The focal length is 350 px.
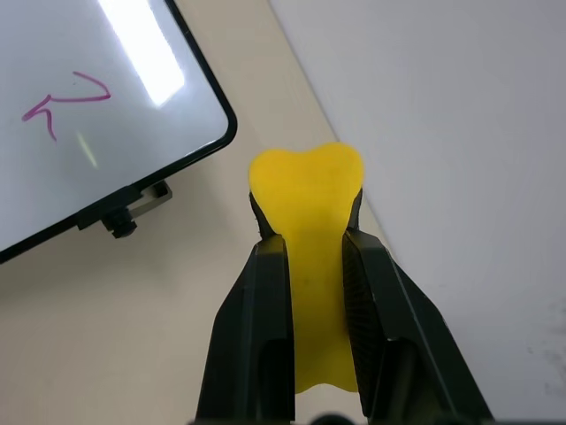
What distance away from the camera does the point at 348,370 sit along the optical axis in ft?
0.289

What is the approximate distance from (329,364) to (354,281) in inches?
0.93

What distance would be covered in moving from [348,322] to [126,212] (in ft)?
0.407

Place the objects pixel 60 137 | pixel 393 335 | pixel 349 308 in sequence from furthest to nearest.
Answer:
pixel 60 137, pixel 349 308, pixel 393 335

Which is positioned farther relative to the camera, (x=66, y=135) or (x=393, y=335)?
(x=66, y=135)

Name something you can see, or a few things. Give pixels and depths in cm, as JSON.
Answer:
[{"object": "yellow eraser", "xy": [307, 200], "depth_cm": 10.1}]

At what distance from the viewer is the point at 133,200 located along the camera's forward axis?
167 mm

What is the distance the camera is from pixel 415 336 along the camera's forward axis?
2.39 inches

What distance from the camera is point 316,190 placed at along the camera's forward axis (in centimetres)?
10.2

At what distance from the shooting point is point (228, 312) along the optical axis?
66 millimetres

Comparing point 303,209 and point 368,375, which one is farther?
point 303,209

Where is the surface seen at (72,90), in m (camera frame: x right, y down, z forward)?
(-0.096, -0.057, 0.161)

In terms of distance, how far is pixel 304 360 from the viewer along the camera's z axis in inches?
3.40

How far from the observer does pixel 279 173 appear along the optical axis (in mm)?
105

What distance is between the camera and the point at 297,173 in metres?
0.105

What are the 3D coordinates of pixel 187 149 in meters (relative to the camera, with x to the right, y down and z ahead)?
(-0.045, -0.031, 0.175)

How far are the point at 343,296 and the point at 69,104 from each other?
15.2 centimetres
